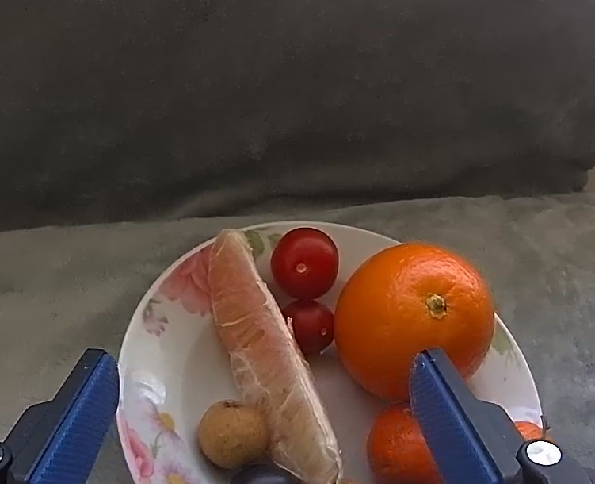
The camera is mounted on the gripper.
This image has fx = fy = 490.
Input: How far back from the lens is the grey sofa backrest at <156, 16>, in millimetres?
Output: The camera is 198 millimetres from the grey sofa backrest at <156, 16>.
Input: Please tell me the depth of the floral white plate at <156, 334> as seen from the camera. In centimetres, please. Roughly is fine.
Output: Roughly 18 centimetres.
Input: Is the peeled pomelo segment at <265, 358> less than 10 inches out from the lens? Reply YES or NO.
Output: YES
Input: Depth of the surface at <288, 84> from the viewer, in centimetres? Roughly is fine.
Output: 25 centimetres from the camera.
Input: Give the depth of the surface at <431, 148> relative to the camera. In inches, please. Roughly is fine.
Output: Its depth is about 13 inches.
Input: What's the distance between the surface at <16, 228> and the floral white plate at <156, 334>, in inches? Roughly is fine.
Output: It comes to 5 inches.
